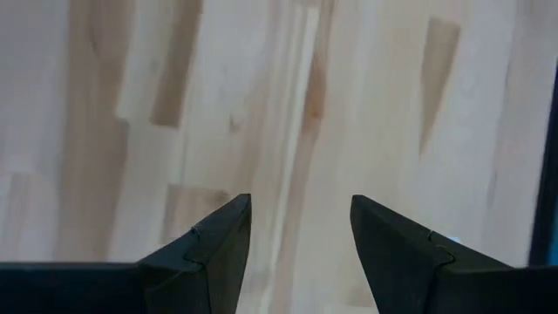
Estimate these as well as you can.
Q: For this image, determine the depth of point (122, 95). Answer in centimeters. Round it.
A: ~20 centimeters
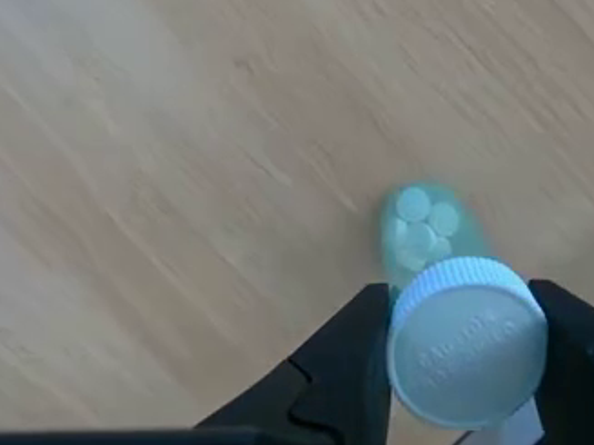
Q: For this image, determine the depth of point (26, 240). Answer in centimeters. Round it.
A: ~15 centimeters
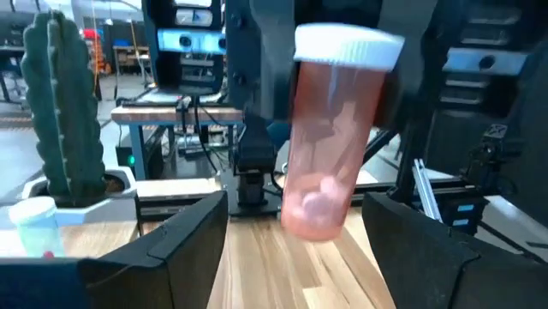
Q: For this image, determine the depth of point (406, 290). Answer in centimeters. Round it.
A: ~8 centimeters
